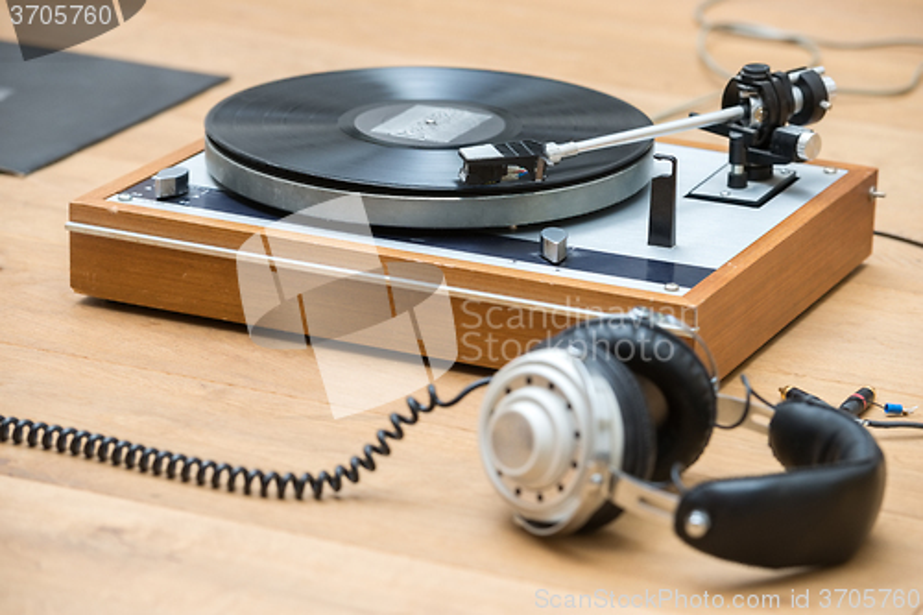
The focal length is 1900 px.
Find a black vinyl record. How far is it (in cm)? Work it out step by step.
Position in the image: (416, 130)
Edge pixels: (205, 130), (648, 122)
Apparent size = √((648 - 205)² + (130 - 122)²) = 443 px
Actual size ≈ 30.6 cm
Depth = focal length × actual size / apparent size = 1900 × 30.6 / 443 = 131.2 cm
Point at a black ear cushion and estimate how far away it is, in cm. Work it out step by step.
Position in the image: (630, 425)
Edge pixels: (613, 519), (624, 366)
Apparent size = √((624 - 613)² + (519 - 366)²) = 153 px
Actual size ≈ 7.4 cm
Depth = focal length × actual size / apparent size = 1900 × 7.4 / 153 = 91.9 cm
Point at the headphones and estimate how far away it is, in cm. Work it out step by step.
Position in the image: (656, 429)
Edge pixels: (486, 396), (877, 506)
Apparent size = √((877 - 486)² + (506 - 396)²) = 406 px
Actual size ≈ 19.6 cm
Depth = focal length × actual size / apparent size = 1900 × 19.6 / 406 = 91.7 cm
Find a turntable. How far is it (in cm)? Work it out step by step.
Position in the image: (490, 209)
Edge pixels: (74, 209), (872, 209)
Apparent size = 872 - 74 = 798 px
Actual size ≈ 51.4 cm
Depth = focal length × actual size / apparent size = 1900 × 51.4 / 798 = 122.4 cm
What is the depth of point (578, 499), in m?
0.919
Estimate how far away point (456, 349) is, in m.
1.174
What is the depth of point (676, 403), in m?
0.958
